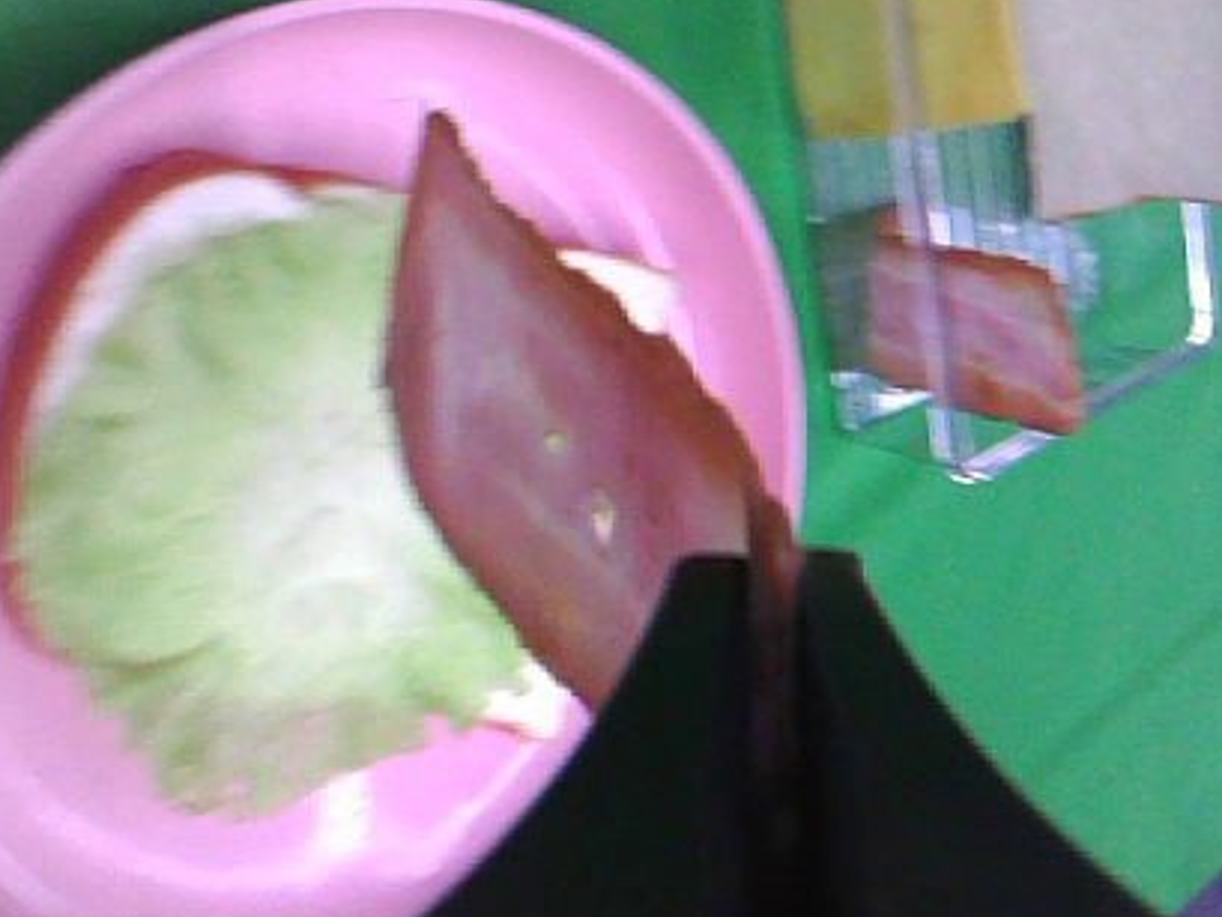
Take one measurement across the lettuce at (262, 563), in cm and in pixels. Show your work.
True size ≈ 11.8 cm
Edge pixels: (147, 201), (332, 779)
Size in the image = √((332 − 147)² + (779 − 201)²) = 607 px
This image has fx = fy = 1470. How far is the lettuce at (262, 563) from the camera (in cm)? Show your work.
Distance = focal length × true size / size in the image = 1470 × 11.8 / 607 = 28.6 cm
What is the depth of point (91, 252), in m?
0.260
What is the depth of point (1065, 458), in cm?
49.7
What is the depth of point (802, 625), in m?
0.102
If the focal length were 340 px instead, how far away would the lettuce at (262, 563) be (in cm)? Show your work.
Distance = focal length × true size / size in the image = 340 × 11.8 / 607 = 6.6 cm
